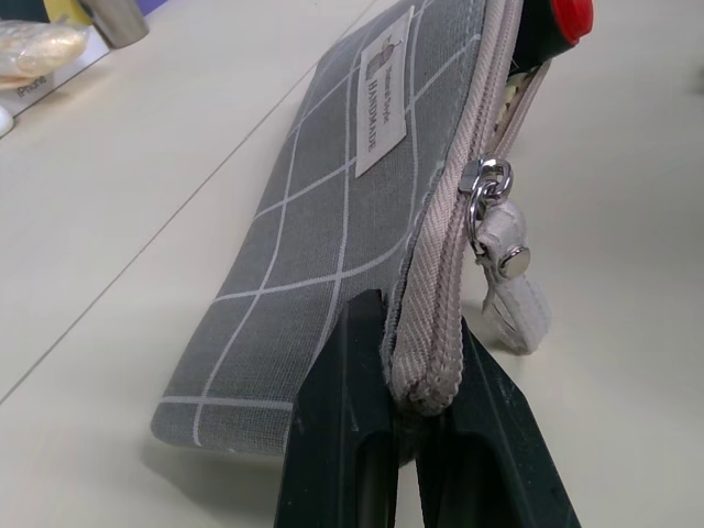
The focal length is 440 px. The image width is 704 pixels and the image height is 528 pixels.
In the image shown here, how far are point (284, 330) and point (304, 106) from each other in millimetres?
133

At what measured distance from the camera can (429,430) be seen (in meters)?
0.06

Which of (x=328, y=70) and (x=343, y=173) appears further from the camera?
(x=328, y=70)

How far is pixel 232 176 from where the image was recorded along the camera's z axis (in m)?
0.24

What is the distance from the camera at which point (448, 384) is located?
61mm

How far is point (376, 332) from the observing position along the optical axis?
0.239ft

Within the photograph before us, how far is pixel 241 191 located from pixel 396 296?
17.5cm

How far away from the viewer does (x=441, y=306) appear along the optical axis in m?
0.07

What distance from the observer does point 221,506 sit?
4.81 inches

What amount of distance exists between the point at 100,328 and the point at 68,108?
31.1cm

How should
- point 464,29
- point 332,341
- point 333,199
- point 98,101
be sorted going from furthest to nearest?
point 98,101 > point 333,199 > point 464,29 > point 332,341

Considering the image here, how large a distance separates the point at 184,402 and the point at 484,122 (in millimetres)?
119

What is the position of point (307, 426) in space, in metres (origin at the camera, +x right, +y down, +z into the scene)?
(-0.006, 0.022, 0.059)

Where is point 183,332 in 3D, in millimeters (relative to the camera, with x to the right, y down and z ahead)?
(-67, 26, 171)

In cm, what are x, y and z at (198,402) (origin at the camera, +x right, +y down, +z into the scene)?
(-4.7, 4.2, 13.2)

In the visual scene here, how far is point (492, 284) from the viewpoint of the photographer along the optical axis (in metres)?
0.10

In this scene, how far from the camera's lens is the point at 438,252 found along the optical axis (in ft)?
0.23

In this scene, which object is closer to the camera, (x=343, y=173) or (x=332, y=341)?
(x=332, y=341)

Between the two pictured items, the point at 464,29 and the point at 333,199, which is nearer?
the point at 464,29

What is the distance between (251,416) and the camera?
116 mm

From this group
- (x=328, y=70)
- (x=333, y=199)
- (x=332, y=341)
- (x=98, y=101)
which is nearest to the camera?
(x=332, y=341)

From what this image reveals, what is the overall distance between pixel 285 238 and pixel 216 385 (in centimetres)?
6.0
